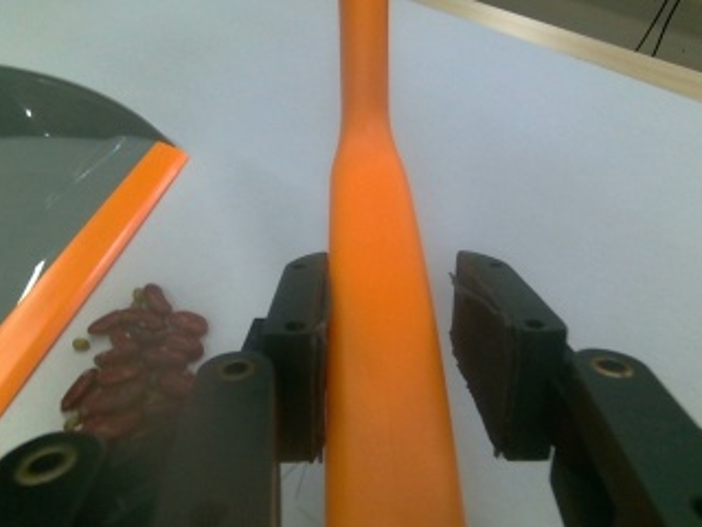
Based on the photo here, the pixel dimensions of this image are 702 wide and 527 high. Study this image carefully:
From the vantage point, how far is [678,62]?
1.178m

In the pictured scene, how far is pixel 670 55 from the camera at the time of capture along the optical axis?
3.875ft

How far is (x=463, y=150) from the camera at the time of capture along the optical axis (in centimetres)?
25.8

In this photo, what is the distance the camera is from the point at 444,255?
0.203 m

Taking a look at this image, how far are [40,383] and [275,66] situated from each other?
0.792ft

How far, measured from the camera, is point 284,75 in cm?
31.2

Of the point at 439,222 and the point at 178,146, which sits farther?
the point at 178,146

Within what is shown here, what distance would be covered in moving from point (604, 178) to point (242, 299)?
0.626 ft

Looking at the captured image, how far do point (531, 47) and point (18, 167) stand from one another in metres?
0.338

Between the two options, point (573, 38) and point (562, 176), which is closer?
point (562, 176)

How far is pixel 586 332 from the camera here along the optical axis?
7.02 inches

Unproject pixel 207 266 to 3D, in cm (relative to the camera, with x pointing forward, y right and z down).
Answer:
(19.6, -5.9, 0.1)

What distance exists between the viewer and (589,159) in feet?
0.837

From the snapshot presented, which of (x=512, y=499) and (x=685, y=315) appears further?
(x=685, y=315)

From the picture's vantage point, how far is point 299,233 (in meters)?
0.210

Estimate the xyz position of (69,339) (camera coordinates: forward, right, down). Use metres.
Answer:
(0.170, -0.101, 0.027)

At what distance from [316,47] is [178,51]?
0.097m

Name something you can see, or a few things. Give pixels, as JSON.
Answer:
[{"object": "handle", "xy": [376, 273]}]
